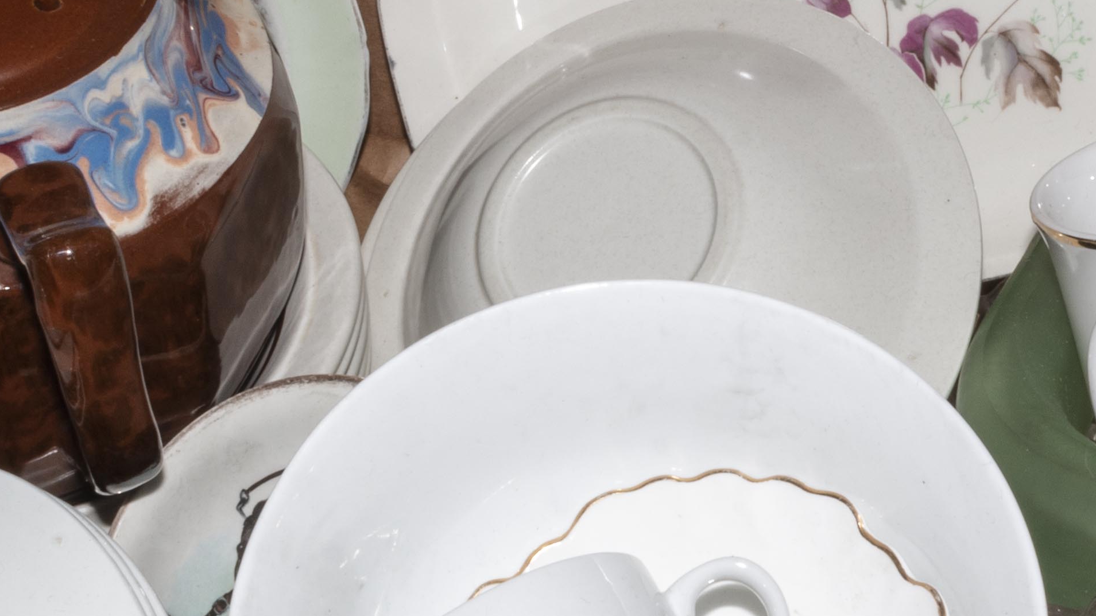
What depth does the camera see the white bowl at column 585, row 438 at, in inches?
21.7in
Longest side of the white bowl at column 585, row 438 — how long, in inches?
6.8in
